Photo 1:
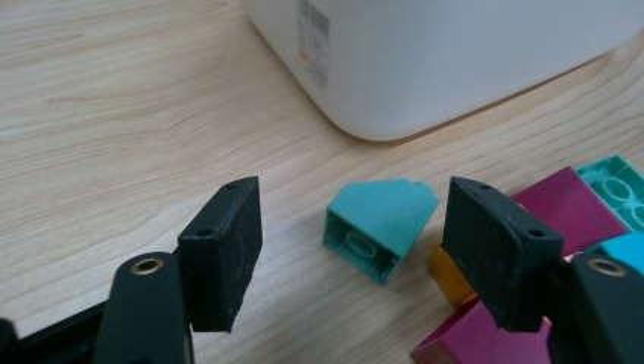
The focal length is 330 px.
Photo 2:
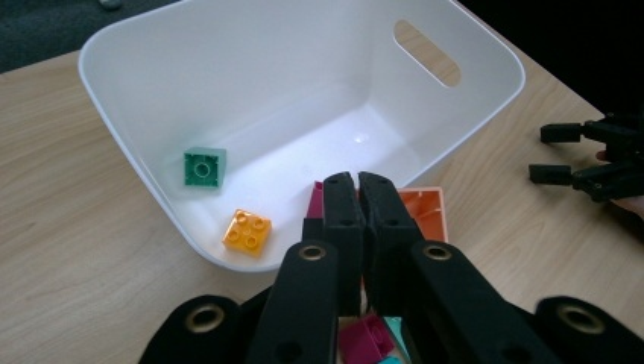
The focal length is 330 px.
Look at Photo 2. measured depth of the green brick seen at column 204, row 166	12 inches
